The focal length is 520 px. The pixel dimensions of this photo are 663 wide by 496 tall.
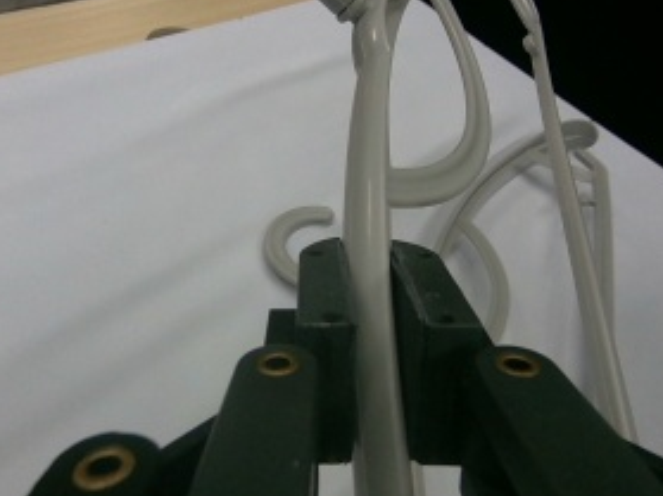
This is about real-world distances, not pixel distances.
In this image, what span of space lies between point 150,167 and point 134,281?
81mm

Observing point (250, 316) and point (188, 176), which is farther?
point (188, 176)

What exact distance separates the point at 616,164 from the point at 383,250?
40.5 cm

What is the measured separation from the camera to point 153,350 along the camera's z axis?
0.234 m

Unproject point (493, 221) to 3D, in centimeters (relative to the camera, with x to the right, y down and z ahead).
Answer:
(10.8, -1.8, 34.7)

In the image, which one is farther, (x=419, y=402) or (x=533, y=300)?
(x=533, y=300)

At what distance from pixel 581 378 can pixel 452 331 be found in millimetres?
254

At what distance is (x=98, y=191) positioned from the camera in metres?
0.281

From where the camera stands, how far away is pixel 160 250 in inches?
10.55

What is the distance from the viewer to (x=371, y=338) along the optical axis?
84 mm

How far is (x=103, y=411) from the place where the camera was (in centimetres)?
21.2

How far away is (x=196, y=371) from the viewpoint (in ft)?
0.766

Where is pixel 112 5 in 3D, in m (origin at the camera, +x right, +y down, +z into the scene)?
(-0.186, -0.206, 0.431)

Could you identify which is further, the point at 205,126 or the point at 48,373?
the point at 205,126

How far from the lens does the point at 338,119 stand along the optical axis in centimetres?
37.4

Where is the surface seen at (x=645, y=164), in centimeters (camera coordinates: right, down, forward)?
(26.2, -6.9, 43.2)

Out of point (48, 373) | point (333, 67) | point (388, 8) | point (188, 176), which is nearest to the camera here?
point (388, 8)

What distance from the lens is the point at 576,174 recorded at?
39.0 cm

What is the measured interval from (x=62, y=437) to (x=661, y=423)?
29.8cm

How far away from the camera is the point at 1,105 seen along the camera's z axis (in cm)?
30.2

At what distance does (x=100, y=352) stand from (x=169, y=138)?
0.485ft

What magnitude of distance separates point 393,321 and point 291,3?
1.590ft

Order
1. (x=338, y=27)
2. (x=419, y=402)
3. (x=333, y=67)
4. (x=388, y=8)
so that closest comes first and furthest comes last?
(x=419, y=402), (x=388, y=8), (x=333, y=67), (x=338, y=27)
